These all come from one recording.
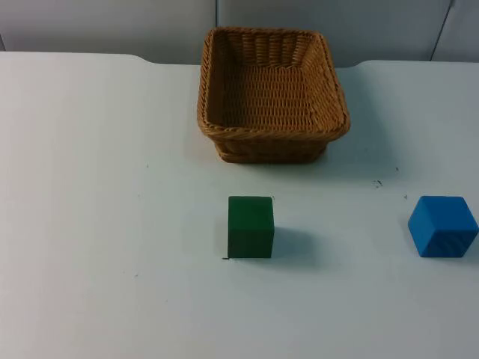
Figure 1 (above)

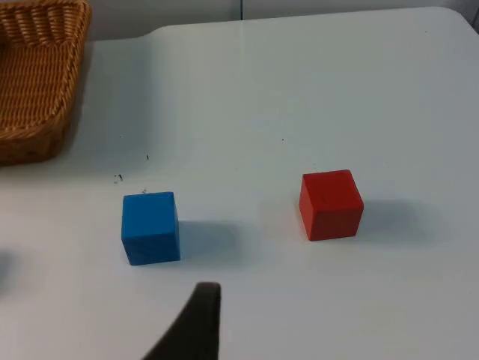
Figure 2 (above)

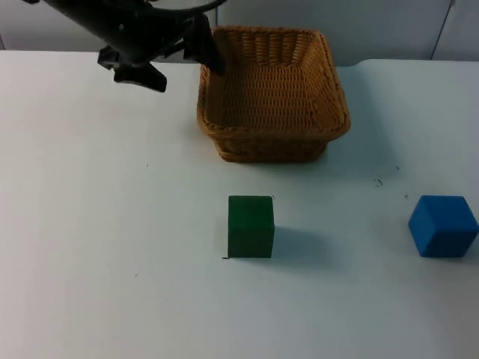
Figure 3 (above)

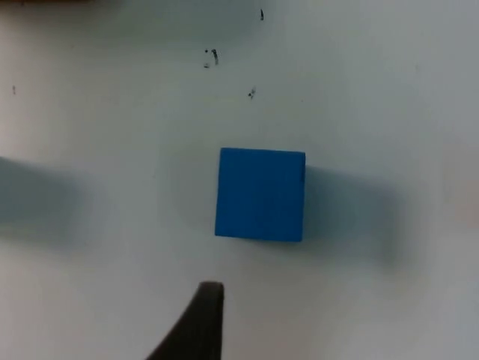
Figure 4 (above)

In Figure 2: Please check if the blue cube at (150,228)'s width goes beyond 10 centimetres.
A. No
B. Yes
A. No
